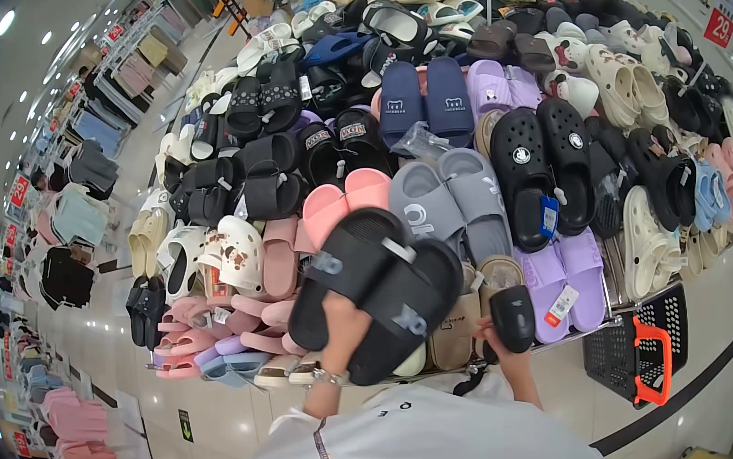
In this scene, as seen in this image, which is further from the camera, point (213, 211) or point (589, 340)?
point (589, 340)

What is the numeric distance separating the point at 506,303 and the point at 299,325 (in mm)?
316

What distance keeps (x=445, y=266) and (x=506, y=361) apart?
0.555 ft

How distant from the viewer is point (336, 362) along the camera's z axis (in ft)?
1.235

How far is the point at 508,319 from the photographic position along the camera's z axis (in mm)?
325

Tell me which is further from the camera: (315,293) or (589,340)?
(589,340)

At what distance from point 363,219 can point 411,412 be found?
0.932 feet

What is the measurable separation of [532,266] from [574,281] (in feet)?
0.383

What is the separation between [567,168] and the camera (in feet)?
1.439

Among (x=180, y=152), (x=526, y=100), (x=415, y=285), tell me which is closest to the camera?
(x=415, y=285)

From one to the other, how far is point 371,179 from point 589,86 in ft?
1.915

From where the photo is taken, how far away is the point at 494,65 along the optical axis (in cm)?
54.9

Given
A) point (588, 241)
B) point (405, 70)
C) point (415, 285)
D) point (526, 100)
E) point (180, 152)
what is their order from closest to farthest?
point (415, 285), point (588, 241), point (526, 100), point (405, 70), point (180, 152)

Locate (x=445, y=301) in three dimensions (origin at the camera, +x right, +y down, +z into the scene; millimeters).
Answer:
(116, 105, 394)

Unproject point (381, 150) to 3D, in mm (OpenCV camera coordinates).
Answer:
(35, -189, 660)

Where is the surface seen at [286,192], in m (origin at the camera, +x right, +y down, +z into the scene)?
(-0.184, -0.084, 0.625)

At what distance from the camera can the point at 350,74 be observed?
2.915 feet

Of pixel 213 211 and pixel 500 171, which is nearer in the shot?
pixel 500 171

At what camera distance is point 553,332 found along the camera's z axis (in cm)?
47.5

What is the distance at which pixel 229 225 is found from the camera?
63.0 cm

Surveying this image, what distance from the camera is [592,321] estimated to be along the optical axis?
43.6 cm

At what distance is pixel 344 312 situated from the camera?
1.252ft

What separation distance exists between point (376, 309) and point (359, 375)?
0.458ft
